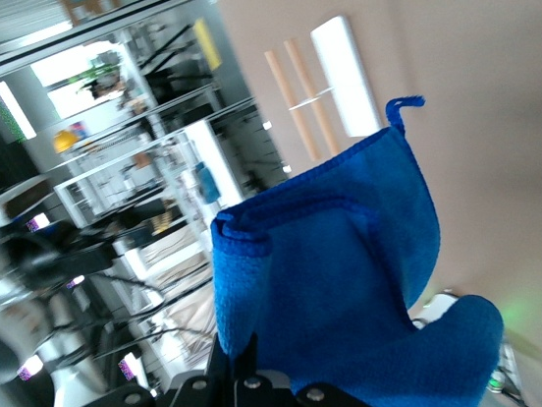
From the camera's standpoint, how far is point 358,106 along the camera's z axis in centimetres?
78.5

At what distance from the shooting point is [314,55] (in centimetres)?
84.1

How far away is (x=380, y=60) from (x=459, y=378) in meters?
0.62

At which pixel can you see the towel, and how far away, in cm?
(337, 271), 17.8 cm

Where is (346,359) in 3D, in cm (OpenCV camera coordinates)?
(3.3, 6.9, 16.6)

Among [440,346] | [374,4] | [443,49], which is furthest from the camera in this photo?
[374,4]

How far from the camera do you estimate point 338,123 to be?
2.906 feet

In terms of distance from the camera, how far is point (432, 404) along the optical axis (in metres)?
0.15

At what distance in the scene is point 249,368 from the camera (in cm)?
12.9

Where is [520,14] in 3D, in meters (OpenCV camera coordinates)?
(0.282, -0.214, 0.440)

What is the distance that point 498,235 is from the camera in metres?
0.63

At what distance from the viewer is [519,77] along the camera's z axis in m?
0.47

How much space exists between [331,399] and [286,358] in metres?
0.06

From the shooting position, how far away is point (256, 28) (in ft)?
3.34

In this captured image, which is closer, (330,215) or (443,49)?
(330,215)

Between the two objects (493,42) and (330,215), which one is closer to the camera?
(330,215)

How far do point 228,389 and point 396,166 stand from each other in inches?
5.22

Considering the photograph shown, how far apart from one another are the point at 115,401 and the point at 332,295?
0.334 feet
